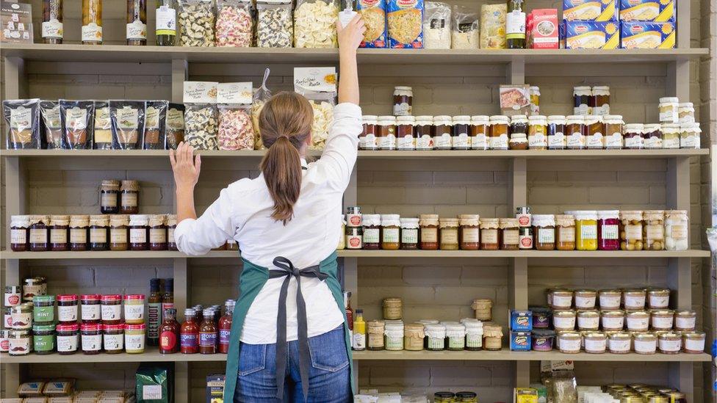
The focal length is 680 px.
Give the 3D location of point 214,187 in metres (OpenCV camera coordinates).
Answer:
(-0.70, -0.07, 3.31)

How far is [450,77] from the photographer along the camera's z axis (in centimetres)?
334

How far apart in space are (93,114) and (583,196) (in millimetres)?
2334

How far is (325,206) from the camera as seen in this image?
6.49ft

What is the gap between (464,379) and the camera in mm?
3346

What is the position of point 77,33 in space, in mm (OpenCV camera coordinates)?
(-1367, -818, 3285)

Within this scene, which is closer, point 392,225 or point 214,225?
point 214,225

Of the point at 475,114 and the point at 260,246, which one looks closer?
the point at 260,246

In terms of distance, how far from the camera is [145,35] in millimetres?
3027

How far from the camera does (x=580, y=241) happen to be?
118 inches

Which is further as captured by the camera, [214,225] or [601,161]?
[601,161]

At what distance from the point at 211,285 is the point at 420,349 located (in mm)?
1069

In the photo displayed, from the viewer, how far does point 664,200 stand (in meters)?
3.32

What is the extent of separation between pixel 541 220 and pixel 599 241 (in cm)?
28

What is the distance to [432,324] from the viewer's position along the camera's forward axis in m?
3.11

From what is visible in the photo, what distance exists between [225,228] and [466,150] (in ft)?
4.41

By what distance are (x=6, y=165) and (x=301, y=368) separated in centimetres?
195

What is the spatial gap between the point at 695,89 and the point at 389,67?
1505mm

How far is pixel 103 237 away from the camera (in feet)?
9.69

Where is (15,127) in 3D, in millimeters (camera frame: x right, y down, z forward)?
(-1477, -320, 2910)

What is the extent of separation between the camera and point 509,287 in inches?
130
